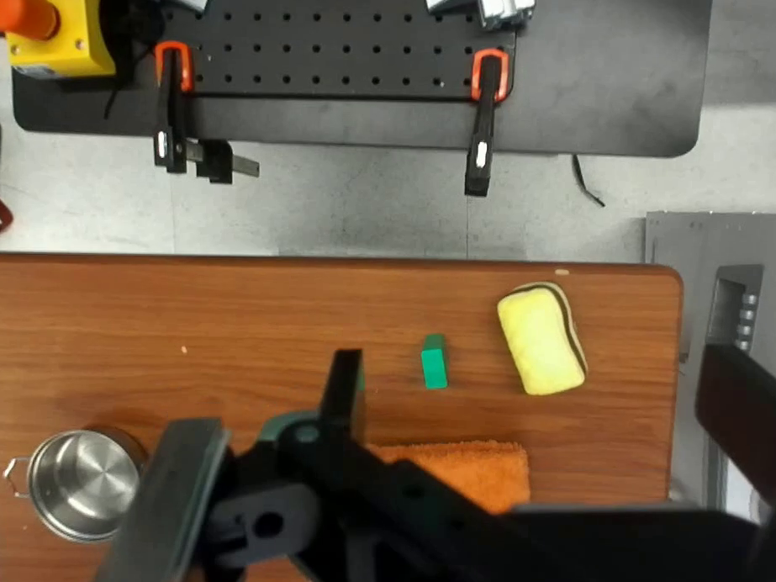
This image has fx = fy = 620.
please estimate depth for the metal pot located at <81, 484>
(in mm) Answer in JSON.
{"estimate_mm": 534}
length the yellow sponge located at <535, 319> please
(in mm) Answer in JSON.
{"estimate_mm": 81}
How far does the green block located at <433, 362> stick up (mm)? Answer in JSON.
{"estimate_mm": 52}
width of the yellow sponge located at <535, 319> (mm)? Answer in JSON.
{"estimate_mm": 49}
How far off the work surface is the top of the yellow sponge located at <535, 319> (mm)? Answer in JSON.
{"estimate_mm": 51}
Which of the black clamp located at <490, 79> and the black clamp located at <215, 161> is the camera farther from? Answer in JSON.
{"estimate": "black clamp located at <215, 161>"}
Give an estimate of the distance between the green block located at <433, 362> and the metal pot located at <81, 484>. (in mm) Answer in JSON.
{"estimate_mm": 334}
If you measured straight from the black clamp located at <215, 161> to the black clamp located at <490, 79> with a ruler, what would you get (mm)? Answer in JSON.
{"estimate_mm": 294}
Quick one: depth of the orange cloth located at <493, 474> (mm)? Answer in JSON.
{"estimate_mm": 471}
